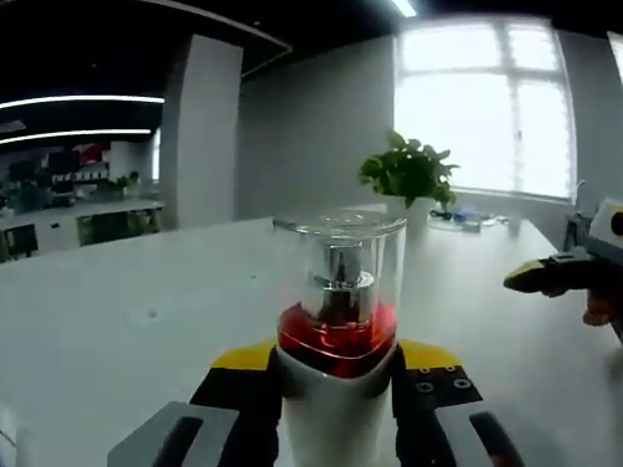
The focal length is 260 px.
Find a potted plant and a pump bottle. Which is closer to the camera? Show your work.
Potted plant: at (408, 172), depth ≈ 84.2 cm
Pump bottle: at (335, 408), depth ≈ 8.3 cm
Comparison: 8.3 < 84.2
Closer: pump bottle
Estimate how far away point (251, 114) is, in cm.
333.3
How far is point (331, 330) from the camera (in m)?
0.085
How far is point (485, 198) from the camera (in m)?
1.973
